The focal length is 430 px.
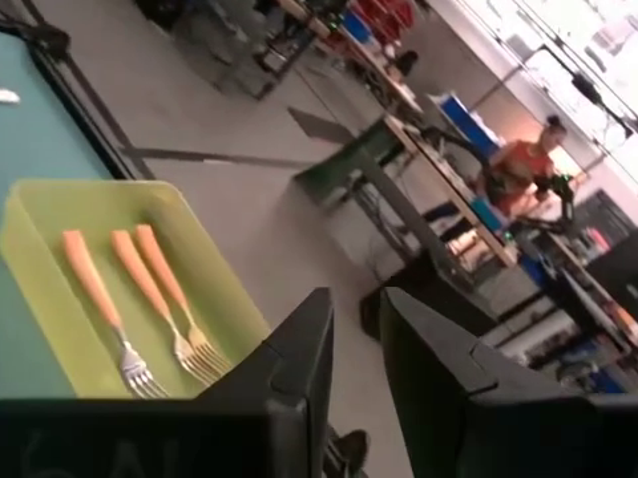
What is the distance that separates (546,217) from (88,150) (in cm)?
321.0

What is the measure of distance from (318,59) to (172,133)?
3.923m

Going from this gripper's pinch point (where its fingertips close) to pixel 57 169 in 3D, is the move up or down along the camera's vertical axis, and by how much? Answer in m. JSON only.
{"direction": "up", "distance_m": 0.097}

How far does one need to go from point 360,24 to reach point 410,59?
730 millimetres

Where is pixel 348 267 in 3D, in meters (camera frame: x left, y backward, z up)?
(-0.203, -2.931, -0.191)

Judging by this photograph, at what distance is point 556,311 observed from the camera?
3461 mm

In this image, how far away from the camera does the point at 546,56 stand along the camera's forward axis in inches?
139.83

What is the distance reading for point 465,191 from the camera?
9.462 ft

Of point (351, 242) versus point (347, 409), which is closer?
point (347, 409)

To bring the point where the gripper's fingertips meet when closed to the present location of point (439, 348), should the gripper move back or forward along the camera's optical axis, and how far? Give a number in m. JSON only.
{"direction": "back", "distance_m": 0.036}

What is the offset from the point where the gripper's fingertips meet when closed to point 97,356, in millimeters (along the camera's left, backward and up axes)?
(180, -221, -72)

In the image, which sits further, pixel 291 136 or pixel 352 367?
pixel 291 136

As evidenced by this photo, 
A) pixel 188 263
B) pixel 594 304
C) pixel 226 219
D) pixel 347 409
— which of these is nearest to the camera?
pixel 188 263

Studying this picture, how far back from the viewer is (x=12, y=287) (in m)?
0.374

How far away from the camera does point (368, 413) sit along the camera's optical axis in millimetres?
2105

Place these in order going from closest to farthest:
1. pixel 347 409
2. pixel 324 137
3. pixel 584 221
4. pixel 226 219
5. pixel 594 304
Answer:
pixel 347 409
pixel 226 219
pixel 594 304
pixel 584 221
pixel 324 137

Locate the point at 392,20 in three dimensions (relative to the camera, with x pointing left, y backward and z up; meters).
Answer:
(-0.814, -4.712, 2.409)

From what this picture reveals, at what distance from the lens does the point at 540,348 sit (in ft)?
11.778

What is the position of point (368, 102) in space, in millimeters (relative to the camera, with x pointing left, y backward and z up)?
(-683, -5889, 1863)

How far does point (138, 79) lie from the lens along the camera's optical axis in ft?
8.343

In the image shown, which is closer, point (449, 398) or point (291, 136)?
point (449, 398)

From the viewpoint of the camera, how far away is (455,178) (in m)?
2.980

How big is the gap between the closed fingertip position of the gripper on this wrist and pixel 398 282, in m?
2.507

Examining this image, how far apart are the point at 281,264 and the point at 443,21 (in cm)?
341.0

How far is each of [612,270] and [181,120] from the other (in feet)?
9.302

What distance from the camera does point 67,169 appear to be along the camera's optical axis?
0.505 meters

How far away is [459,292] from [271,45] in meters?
2.497
